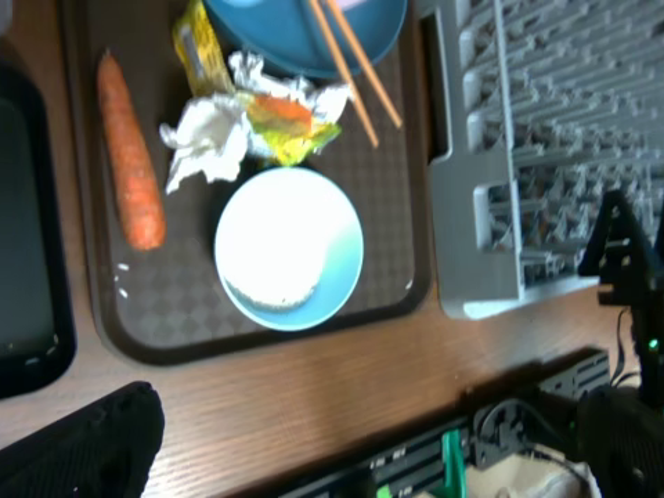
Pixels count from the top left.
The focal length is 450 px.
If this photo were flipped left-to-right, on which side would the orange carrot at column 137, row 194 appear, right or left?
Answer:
Right.
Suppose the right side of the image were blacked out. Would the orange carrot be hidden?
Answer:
No.
